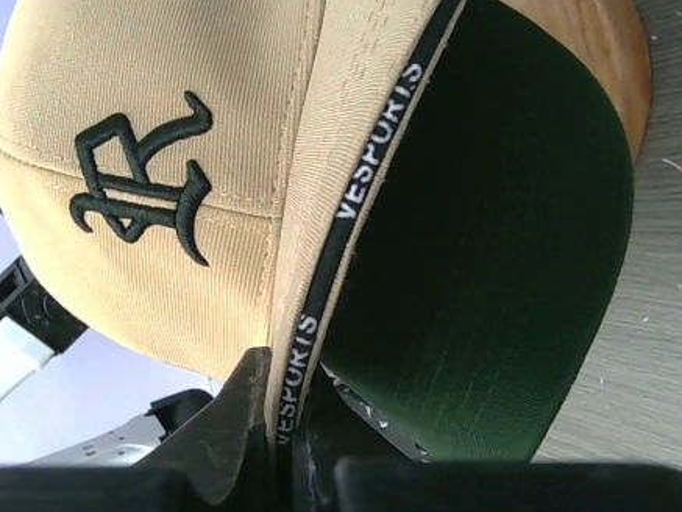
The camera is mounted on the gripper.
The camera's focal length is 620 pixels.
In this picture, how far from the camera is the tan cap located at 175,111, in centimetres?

14.7

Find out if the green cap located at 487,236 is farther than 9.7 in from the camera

no

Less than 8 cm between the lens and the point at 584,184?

no

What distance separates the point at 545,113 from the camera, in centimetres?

15.1

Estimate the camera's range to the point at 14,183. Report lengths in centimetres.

15.0

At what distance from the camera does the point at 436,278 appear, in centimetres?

15.6

